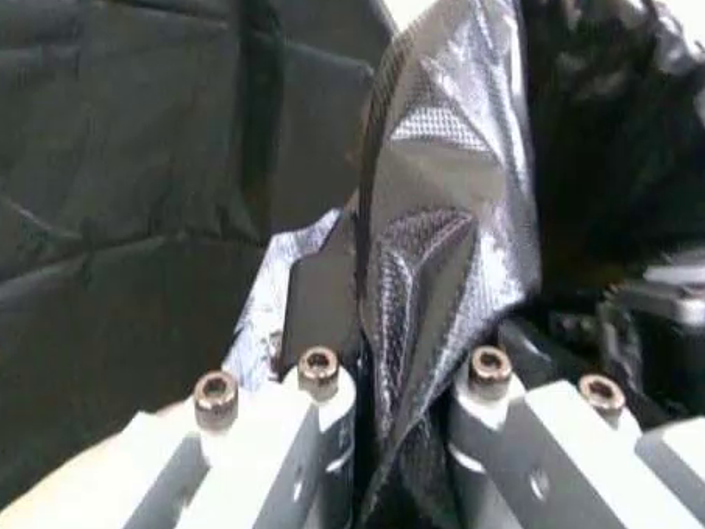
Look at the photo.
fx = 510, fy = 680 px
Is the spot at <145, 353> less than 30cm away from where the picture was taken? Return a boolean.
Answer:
False
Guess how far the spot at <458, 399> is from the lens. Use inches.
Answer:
3.6
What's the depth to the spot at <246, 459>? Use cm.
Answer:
7.2
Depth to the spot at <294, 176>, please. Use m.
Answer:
0.367
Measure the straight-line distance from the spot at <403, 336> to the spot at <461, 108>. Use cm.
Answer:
3.9
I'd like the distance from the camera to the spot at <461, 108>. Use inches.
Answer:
4.2
